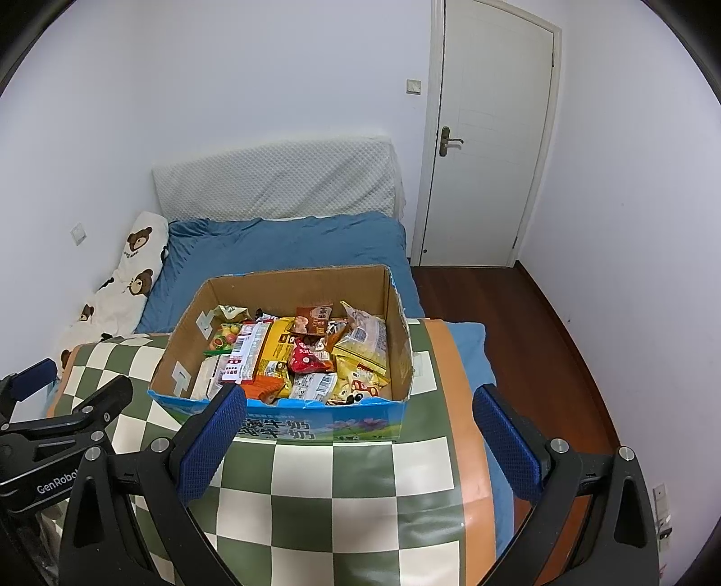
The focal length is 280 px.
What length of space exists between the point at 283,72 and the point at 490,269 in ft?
6.393

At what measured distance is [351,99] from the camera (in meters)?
1.184

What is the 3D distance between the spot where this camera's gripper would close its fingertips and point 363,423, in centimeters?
18.8

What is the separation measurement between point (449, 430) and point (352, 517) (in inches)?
6.70

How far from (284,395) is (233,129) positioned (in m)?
1.516

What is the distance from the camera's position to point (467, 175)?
4.926 feet

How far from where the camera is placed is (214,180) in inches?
53.48

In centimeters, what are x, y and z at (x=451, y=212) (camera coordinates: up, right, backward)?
(61.0, 60.6, -168.4)

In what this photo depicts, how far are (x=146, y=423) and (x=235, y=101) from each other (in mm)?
1555

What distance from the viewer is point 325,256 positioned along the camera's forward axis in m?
1.234

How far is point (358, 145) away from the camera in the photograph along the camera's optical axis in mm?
1322

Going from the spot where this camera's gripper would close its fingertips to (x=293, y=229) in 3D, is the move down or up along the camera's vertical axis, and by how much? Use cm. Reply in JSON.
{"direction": "up", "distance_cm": 44.5}

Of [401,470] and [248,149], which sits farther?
[248,149]

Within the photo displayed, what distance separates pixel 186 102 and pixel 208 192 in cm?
60.5

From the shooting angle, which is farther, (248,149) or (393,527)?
(248,149)

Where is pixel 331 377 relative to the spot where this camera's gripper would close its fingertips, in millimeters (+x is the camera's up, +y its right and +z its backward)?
(-62, -38, -244)

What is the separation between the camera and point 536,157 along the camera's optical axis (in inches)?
54.00

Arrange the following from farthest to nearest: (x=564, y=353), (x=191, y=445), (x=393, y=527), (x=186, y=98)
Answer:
(x=564, y=353) > (x=186, y=98) > (x=393, y=527) > (x=191, y=445)

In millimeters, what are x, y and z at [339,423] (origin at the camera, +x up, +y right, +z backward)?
(-129, -21, -288)

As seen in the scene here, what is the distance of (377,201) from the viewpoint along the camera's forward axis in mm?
1526

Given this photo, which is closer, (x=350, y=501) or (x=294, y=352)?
(x=350, y=501)

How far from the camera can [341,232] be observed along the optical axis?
1.374 meters

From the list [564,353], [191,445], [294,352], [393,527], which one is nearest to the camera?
[191,445]

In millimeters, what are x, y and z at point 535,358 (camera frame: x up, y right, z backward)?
(-307, 1028, -1371)

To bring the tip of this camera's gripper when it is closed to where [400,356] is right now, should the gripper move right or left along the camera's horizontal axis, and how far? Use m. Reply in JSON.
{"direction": "right", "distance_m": 0.053}

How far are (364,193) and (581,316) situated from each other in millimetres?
1508

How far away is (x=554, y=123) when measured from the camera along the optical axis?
1.166 meters
